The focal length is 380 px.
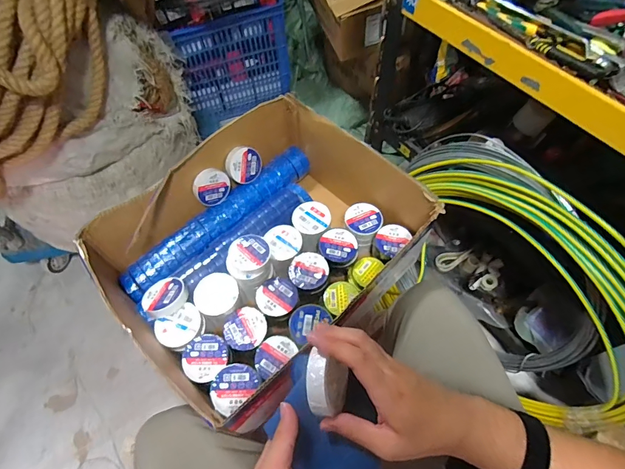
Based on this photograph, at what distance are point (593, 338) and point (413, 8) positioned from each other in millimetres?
678

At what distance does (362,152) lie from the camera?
2.081 ft

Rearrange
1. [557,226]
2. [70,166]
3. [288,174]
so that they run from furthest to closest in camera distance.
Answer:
[70,166] > [288,174] > [557,226]

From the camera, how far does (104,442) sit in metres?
0.982

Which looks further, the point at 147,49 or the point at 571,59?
the point at 147,49

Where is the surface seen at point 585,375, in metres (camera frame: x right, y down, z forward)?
(0.564, 0.292, 0.780)

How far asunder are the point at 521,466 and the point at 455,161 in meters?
0.609

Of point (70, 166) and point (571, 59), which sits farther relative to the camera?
point (70, 166)

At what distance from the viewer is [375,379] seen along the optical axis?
32.3cm

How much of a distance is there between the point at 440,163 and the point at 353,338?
0.604m

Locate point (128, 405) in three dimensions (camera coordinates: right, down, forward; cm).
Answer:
(-50.5, 46.9, 103.4)

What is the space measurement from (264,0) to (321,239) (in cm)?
93.1

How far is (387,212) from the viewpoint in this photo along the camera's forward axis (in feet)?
2.211

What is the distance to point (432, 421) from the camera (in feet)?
1.065

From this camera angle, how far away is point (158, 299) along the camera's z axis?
22.73 inches

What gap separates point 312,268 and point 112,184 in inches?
22.97

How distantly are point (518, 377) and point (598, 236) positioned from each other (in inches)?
24.04

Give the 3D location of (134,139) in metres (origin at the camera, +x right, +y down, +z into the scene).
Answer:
(-0.420, -0.224, 0.889)

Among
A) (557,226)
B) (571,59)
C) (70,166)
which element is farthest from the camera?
(70,166)

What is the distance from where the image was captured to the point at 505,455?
31.4cm

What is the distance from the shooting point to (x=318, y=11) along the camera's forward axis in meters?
1.215

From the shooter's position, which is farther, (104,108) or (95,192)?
(95,192)

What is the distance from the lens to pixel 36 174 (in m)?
0.830
